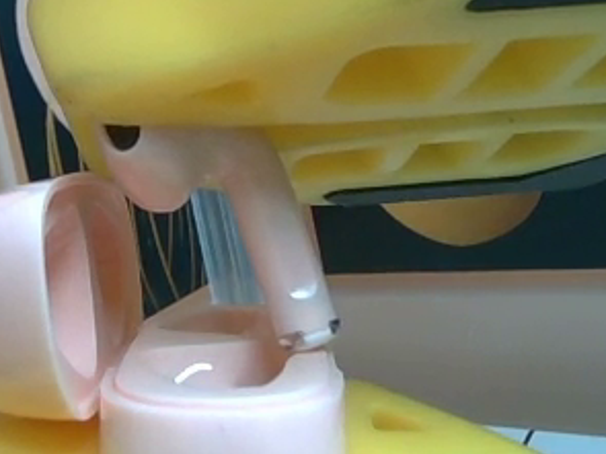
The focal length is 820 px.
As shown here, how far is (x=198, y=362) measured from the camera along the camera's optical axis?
7.1cm

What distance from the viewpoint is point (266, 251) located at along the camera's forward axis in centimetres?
7.7

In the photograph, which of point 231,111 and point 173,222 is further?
point 173,222

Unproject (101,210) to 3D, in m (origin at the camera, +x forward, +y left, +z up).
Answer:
(0.085, 0.021, 0.002)

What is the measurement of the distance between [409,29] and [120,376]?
35 millimetres

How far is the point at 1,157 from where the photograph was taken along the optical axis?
0.654 m

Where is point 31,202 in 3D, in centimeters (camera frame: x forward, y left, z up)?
(7.0, 2.4, 0.2)

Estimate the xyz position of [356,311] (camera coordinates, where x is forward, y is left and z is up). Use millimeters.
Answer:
(847, -52, -83)

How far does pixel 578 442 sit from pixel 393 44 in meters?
0.668

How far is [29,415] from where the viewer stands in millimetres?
72

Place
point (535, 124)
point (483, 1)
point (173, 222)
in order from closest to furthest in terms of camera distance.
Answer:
point (483, 1), point (535, 124), point (173, 222)

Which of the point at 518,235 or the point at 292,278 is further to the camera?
the point at 518,235

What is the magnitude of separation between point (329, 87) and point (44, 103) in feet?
2.218

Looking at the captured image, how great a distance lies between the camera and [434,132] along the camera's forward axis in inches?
3.38

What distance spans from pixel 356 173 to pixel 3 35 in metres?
0.637

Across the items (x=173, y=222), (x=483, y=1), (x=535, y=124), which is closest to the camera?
(x=483, y=1)

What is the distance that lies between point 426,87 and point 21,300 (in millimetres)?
39

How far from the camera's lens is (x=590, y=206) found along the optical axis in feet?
2.322

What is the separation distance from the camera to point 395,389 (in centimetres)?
84.5

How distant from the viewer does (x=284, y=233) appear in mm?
77

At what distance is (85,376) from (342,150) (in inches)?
1.43

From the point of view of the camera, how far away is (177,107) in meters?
0.068

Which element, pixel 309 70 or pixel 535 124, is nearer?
pixel 309 70
